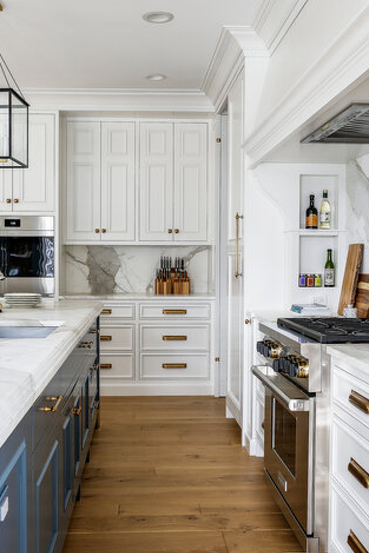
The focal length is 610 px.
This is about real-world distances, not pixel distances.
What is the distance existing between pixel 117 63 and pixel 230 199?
4.36 feet

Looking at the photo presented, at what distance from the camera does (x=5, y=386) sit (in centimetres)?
139

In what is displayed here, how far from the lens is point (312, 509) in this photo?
7.87ft

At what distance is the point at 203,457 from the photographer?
3796 millimetres

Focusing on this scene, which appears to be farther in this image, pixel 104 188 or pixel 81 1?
pixel 104 188

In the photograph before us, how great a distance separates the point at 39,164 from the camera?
5.27m

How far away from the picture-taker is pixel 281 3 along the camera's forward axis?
3290 mm

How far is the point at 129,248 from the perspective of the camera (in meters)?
5.99

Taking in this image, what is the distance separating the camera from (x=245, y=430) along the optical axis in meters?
3.97

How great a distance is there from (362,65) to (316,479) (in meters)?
1.52

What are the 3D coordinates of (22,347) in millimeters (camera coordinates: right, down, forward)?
(-538, 235, 2014)

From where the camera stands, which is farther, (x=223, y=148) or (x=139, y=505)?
(x=223, y=148)

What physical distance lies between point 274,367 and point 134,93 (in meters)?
3.25

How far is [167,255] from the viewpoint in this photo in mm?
5985

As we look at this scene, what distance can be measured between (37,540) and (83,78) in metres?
4.00

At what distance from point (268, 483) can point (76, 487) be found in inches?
37.5

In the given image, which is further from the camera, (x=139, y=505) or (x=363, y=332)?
(x=139, y=505)

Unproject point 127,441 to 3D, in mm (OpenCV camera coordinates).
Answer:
(-383, 1108, 4100)

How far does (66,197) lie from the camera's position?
219 inches

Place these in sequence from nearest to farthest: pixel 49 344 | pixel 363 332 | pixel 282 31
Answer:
1. pixel 49 344
2. pixel 363 332
3. pixel 282 31

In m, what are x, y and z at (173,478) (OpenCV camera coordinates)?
(-0.07, 1.13, 3.44)

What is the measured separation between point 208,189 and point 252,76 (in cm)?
172

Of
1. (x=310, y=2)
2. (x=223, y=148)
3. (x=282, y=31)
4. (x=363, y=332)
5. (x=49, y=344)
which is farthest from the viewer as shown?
(x=223, y=148)
